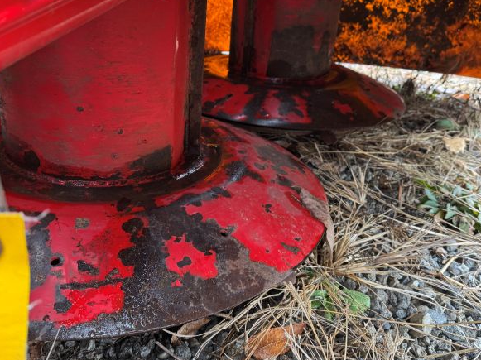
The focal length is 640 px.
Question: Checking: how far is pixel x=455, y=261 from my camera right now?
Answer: 1.181 metres.

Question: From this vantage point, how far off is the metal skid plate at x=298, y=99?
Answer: The camera is 1.459 metres from the metal skid plate at x=298, y=99.

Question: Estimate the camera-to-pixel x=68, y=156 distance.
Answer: 0.974 metres from the camera.

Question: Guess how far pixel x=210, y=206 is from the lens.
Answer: That's 0.997 metres.

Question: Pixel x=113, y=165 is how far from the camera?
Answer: Roughly 0.988 metres from the viewpoint.

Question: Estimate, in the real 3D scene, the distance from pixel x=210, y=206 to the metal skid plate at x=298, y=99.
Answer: I'd say 0.546 metres.

